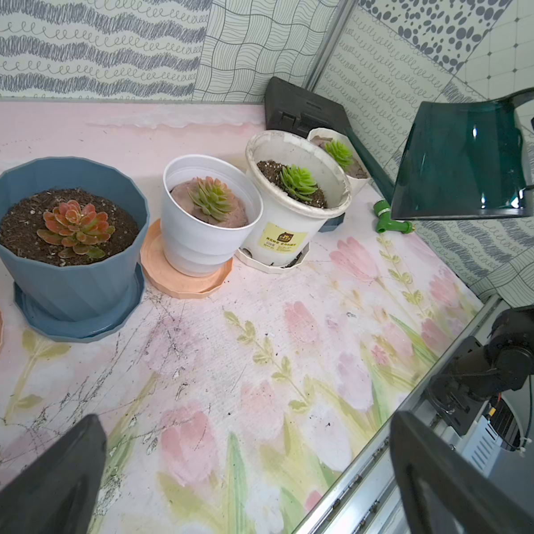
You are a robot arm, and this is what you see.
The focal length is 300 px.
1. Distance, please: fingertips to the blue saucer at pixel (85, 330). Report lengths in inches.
approximately 12.0 inches
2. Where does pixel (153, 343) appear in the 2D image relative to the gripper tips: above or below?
above
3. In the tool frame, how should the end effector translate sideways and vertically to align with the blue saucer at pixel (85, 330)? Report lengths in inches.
left 7.2 inches, down 5.2 inches
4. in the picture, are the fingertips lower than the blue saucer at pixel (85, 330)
yes
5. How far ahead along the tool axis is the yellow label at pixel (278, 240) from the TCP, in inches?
approximately 13.6 inches
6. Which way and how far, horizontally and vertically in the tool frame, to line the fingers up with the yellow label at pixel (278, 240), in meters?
right 0.045 meters, down 0.087 meters
